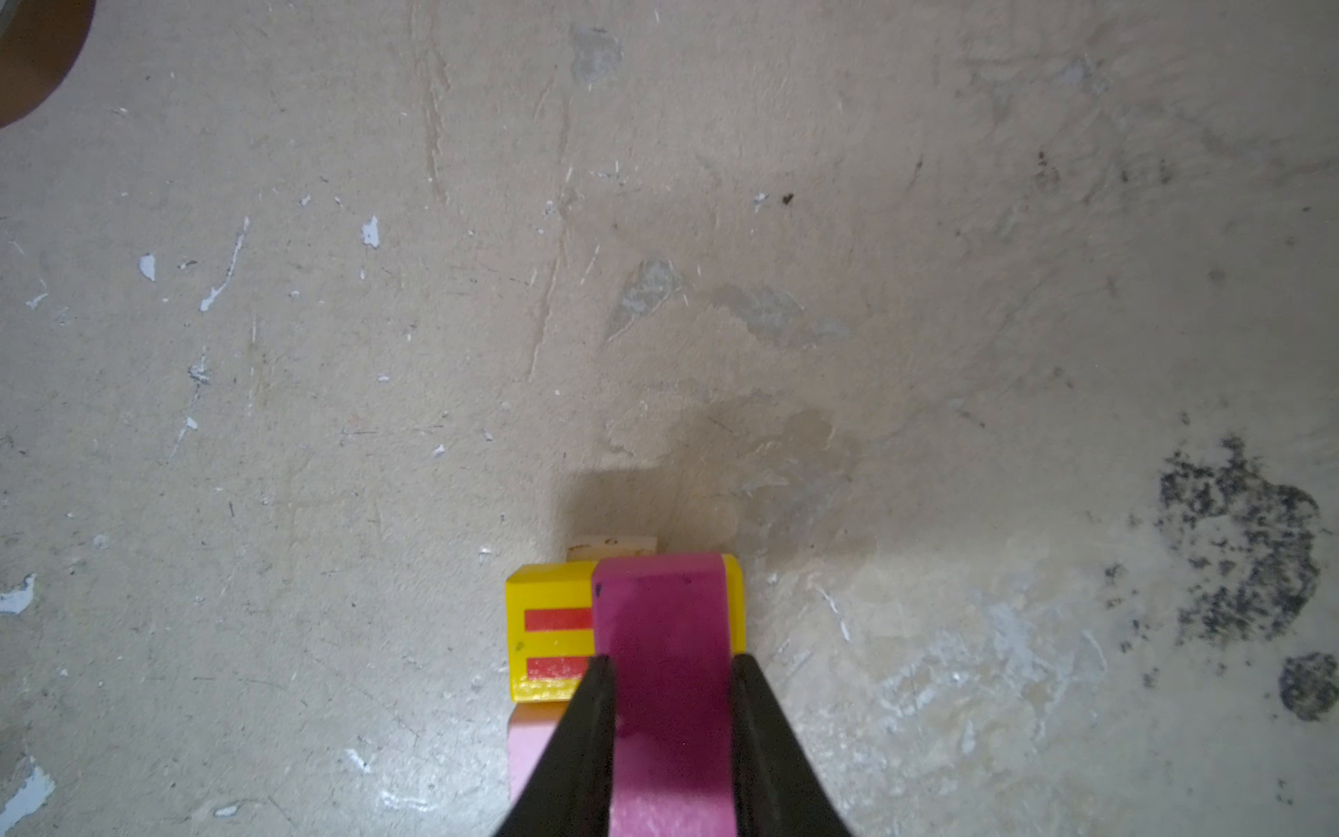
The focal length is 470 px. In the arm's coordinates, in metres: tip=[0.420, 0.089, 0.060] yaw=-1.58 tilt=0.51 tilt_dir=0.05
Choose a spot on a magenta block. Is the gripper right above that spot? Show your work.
Magenta block: at (667, 630)
Spot straight below the gripper: (662, 685)
Error right in the image ≈ 0.001 m
Error up in the image ≈ 0.012 m
Image right, in the arm's axes = (cos(yaw), sin(yaw)) = (cos(-1.58), sin(-1.58)) = (-0.009, -1.000)
Image up, in the arm's axes = (-sin(yaw), cos(yaw)) = (1.000, -0.009)
Move = error right × image right + error up × image up = 0.001 × (-0.009, -1.000) + 0.012 × (1.000, -0.009) = (0.012, -0.001) m
Target = tip + move = (0.420, 0.089) + (0.012, -0.001) = (0.432, 0.088) m
Distance to move = √(0.012² + (-0.001)²) = 0.012 m
Lined up (within 0.02 m)? 0.012 < 0.02, so yes
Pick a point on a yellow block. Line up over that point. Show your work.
Yellow block: at (549, 600)
Spot straight below the gripper: (662, 685)
Error right in the image ≈ -0.028 m
Error up in the image ≈ 0.010 m
Image right, in the arm's axes = (cos(yaw), sin(yaw)) = (cos(-1.58), sin(-1.58)) = (-0.009, -1.000)
Image up, in the arm's axes = (-sin(yaw), cos(yaw)) = (1.000, -0.009)
Move = error right × image right + error up × image up = -0.028 × (-0.009, -1.000) + 0.010 × (1.000, -0.009) = (0.010, 0.028) m
Target = tip + move = (0.420, 0.089) + (0.010, 0.028) = (0.430, 0.117) m
Distance to move = √(0.010² + 0.028²) = 0.030 m
Lined up already (within 0.02 m)? 0.030 ≥ 0.02, so no
